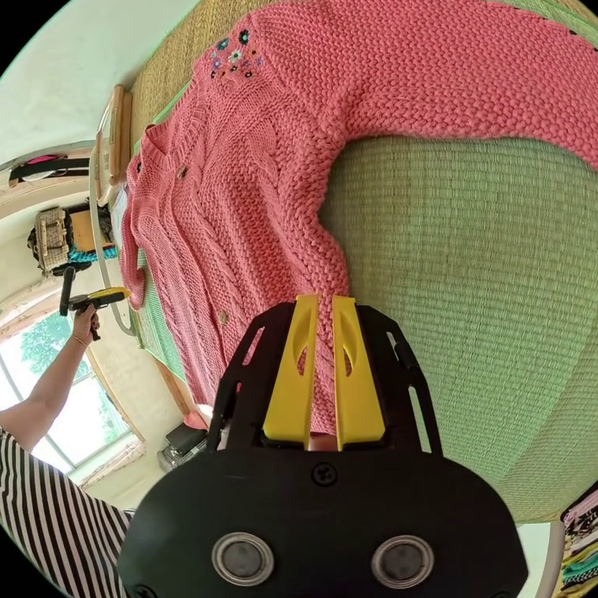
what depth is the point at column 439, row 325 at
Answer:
About 14.2 centimeters from the camera.
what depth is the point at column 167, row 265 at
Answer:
About 36.7 centimeters from the camera.
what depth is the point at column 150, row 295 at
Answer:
About 52.9 centimeters from the camera.
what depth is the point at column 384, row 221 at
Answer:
About 14.6 centimeters from the camera.
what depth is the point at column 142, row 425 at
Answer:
About 243.7 centimeters from the camera.
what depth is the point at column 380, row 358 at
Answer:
About 7.9 centimeters from the camera.
